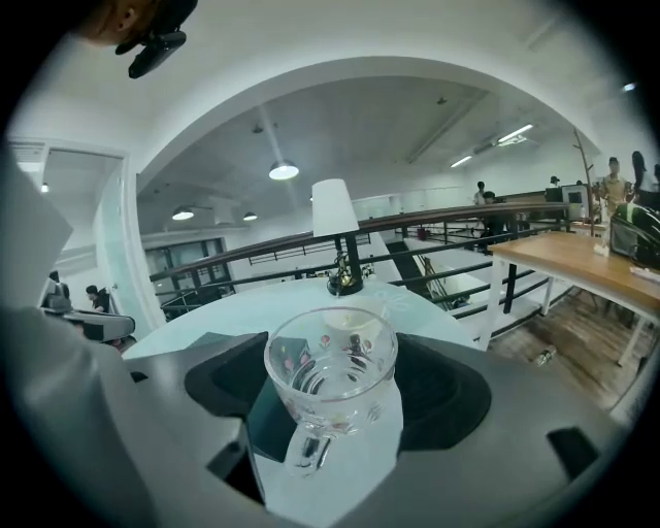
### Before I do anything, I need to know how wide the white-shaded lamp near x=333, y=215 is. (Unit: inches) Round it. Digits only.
5

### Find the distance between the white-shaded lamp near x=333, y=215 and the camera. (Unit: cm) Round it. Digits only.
47

